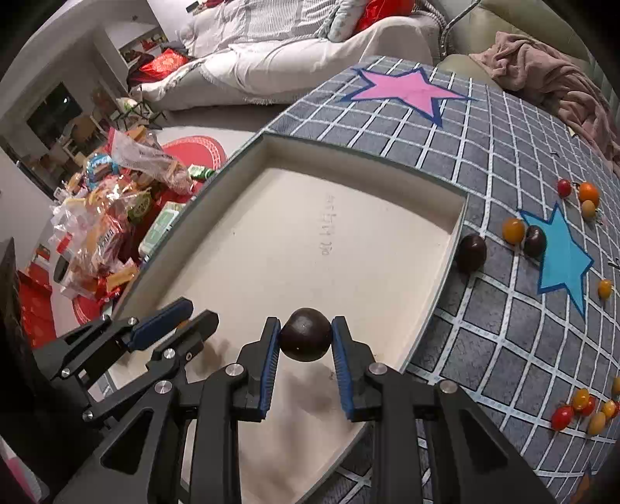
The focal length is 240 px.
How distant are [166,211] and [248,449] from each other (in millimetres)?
499

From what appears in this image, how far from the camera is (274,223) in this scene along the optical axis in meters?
0.204

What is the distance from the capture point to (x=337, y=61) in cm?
65.6

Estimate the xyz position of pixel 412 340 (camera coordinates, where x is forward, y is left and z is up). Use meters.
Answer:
(0.121, -0.062, -0.043)

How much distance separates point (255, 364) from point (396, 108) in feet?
1.097

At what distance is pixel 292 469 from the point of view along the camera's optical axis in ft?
0.384

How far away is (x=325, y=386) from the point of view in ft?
0.460

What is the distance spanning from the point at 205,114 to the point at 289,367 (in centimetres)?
209.4

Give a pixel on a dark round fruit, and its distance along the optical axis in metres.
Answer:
[305,339], 0.106 metres

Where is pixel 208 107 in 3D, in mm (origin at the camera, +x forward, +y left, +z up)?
(1611, 829, 1362)

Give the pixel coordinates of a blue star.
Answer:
(561, 255)

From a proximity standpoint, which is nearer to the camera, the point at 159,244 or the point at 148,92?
the point at 159,244

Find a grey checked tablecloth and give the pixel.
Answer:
[504,154]

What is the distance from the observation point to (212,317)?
0.148 metres

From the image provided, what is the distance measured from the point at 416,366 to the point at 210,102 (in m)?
1.843

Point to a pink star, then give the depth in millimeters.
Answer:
[406,86], 283 millimeters

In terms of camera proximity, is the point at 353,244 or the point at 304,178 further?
the point at 304,178

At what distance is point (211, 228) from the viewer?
22.0cm

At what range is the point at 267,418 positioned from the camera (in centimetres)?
13.7

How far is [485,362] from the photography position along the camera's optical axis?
0.394ft

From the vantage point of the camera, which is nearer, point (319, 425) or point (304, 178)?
point (319, 425)
